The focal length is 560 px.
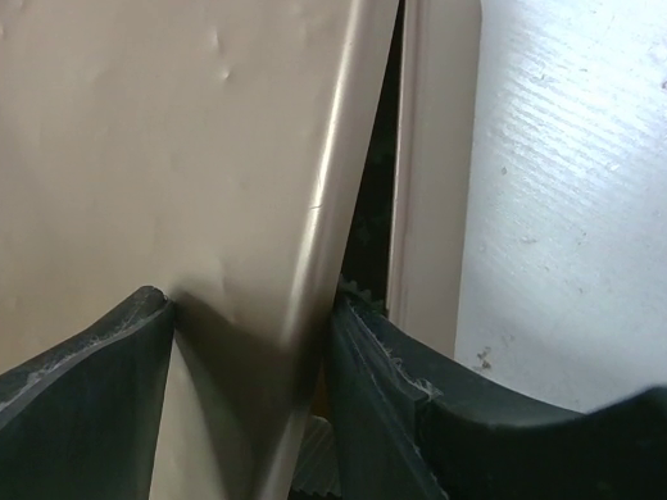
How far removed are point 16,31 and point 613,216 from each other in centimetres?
20.4

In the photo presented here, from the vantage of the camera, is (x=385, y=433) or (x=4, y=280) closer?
(x=385, y=433)

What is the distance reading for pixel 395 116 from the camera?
133mm

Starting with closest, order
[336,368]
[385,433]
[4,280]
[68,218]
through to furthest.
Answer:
[385,433]
[336,368]
[68,218]
[4,280]

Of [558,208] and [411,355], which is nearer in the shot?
[411,355]

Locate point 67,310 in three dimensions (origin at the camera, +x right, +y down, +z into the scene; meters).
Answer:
(-0.084, 0.019, 0.167)

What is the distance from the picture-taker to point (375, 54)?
12.2cm

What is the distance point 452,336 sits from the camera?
7.41 inches

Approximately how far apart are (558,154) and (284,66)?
0.298ft

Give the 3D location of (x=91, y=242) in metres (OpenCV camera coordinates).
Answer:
(-0.073, -0.002, 0.161)

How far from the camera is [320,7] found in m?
0.122

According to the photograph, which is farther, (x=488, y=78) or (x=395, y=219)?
(x=488, y=78)

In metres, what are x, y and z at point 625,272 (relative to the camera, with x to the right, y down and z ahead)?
(0.081, 0.006, 0.168)

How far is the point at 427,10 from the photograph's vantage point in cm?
13.6

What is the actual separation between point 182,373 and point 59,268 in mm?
61

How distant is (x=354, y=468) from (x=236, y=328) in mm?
42

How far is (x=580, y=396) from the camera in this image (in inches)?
6.96

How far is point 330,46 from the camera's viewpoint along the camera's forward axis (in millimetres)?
121

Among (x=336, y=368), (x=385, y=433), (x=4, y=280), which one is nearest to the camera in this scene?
(x=385, y=433)

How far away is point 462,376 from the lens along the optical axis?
9.3 centimetres

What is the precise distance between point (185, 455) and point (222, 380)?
0.084 ft

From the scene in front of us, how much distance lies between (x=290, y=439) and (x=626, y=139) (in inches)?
4.83

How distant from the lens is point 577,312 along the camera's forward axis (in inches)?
6.89
